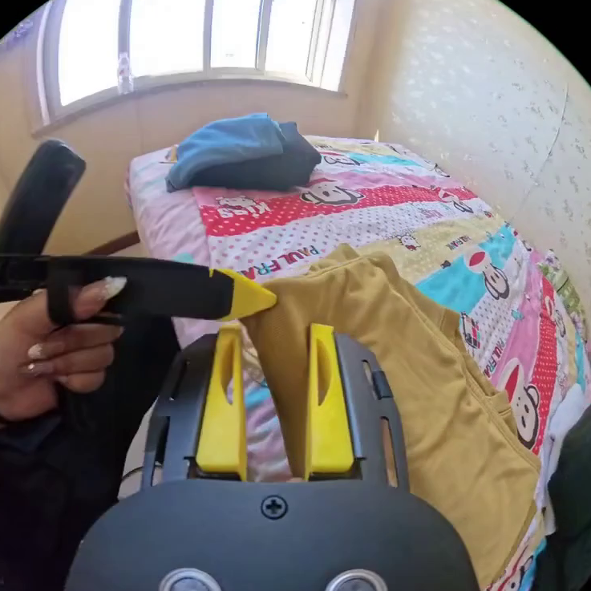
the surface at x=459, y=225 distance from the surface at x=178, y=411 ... 93.2 centimetres
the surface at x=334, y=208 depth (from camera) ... 55.7 centimetres
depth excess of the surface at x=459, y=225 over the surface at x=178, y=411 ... 61.9 centimetres
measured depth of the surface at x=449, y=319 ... 32.7 centimetres
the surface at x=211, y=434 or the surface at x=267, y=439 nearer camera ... the surface at x=211, y=434
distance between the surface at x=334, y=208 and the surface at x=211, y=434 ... 57.9 centimetres
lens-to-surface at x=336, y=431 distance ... 6.4 centimetres
